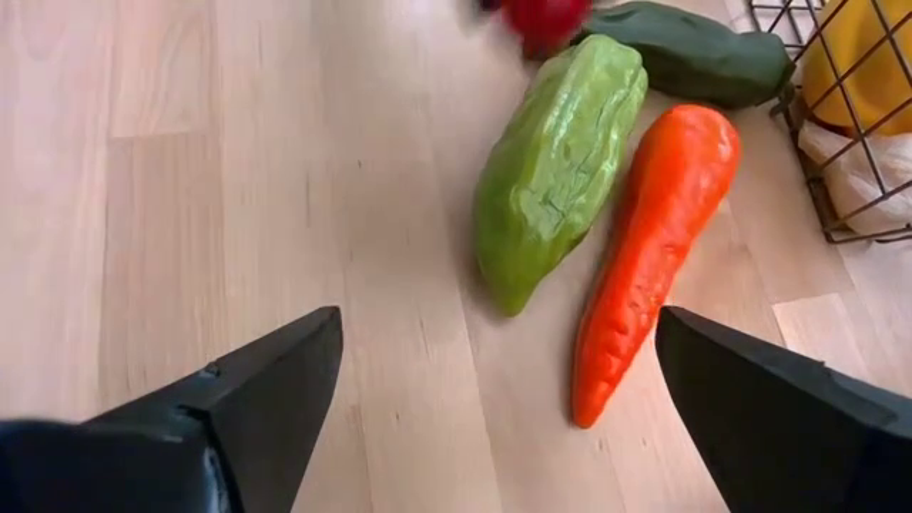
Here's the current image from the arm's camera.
* **gripper line to the carrot at pixel (x=688, y=151), vertical (wrist cam):** up 3.0 cm
* **the light green vegetable at pixel (x=549, y=173) left or right of hand:** right
* **the dark green cucumber at pixel (x=710, y=64) ahead of fingertips along the approach axis:** 14.2 cm
* **TCP approach distance the light green vegetable at pixel (x=549, y=173):** 7.5 cm
